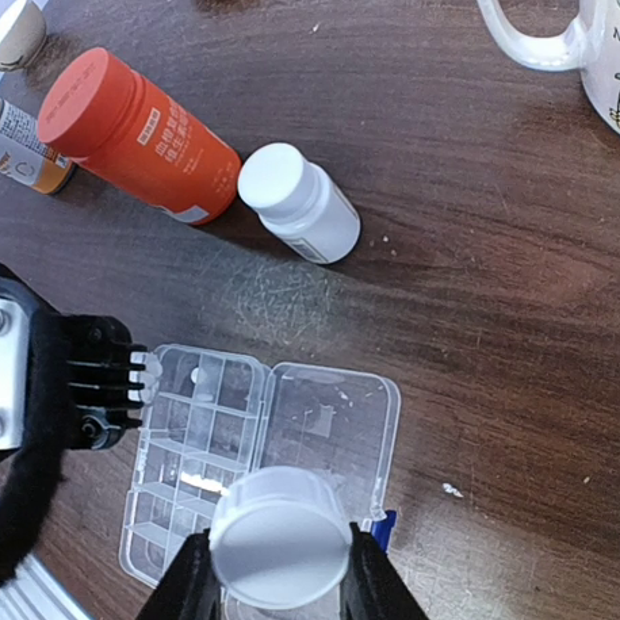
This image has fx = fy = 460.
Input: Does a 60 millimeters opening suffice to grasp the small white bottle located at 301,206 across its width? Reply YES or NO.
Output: YES.
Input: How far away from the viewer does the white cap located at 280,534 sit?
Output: The range from the camera to the white cap located at 280,534 is 80 millimeters.
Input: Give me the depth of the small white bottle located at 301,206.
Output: From the viewpoint of this photo, the small white bottle located at 301,206 is 171 millimeters away.
